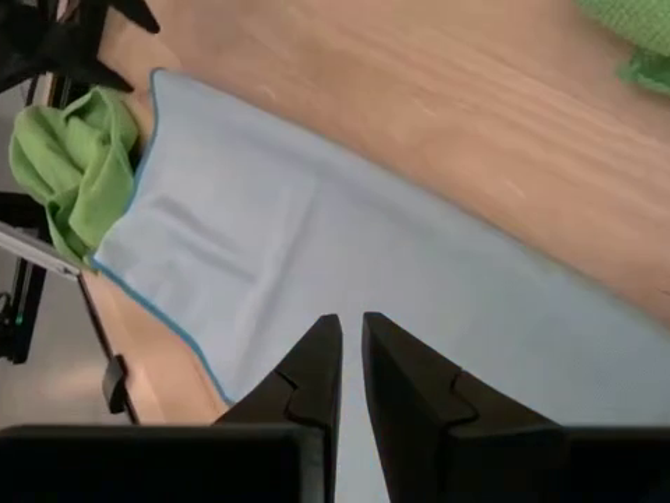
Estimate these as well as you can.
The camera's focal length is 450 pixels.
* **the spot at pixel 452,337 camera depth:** 0.19 meters
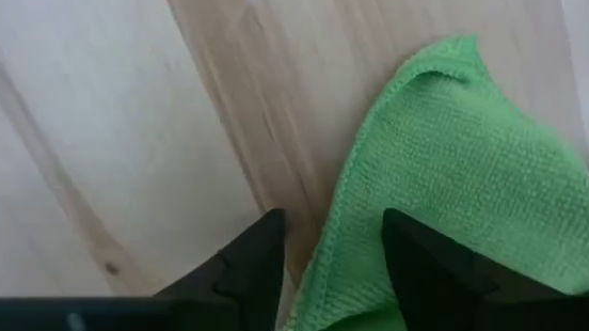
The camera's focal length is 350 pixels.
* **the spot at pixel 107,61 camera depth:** 0.09 meters
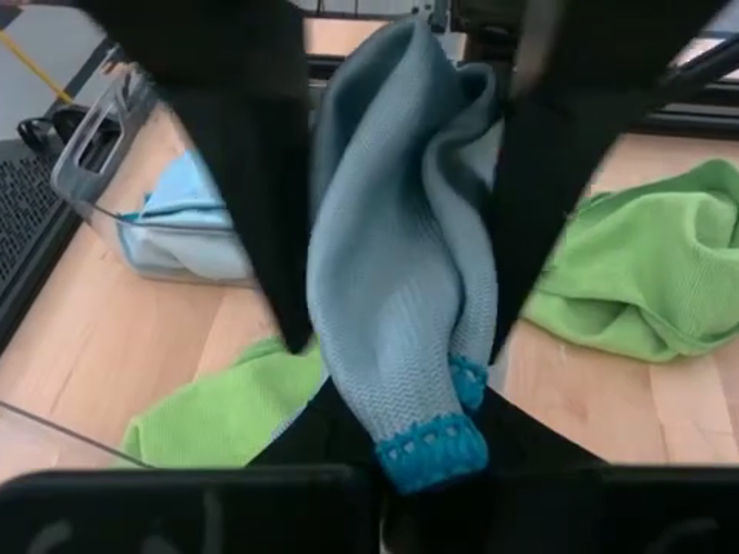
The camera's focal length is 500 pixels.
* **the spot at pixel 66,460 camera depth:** 0.33 meters
